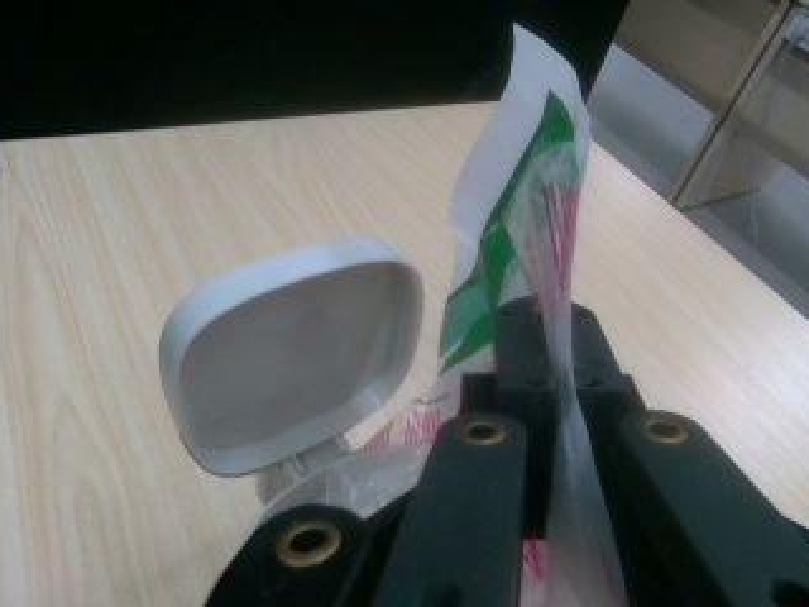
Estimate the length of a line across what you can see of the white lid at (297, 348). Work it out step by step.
Actual span ~ 7.3 cm
Edges: (167, 401), (420, 299)
Span in pixels = sqrt((420 - 167)**2 + (401 - 299)**2) = 273 px
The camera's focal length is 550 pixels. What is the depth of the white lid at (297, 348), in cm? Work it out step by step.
Distance from the camera = focal length * actual span / span in pixels = 550 * 7.3 / 273 = 14.7 cm
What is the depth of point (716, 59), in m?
1.584
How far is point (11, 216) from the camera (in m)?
0.345
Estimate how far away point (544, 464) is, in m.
0.080
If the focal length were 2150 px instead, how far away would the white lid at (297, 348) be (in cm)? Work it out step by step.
Distance from the camera = focal length * actual span / span in pixels = 2150 * 7.3 / 273 = 57.5 cm
